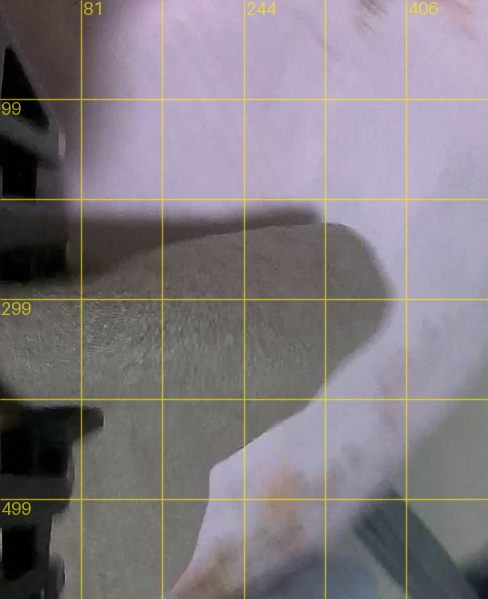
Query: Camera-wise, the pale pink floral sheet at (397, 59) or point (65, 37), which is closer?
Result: Point (65, 37).
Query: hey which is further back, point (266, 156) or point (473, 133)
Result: Point (473, 133).
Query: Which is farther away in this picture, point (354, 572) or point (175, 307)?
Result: Point (354, 572).
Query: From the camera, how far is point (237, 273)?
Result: 6.3 inches.
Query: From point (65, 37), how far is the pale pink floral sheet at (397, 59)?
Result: 6.6 inches.
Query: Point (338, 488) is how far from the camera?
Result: 30.8 inches.
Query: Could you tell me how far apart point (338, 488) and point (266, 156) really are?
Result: 27.8 inches.
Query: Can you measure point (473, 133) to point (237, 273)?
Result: 10.1 inches.
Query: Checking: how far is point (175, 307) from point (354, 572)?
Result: 46.9 inches.
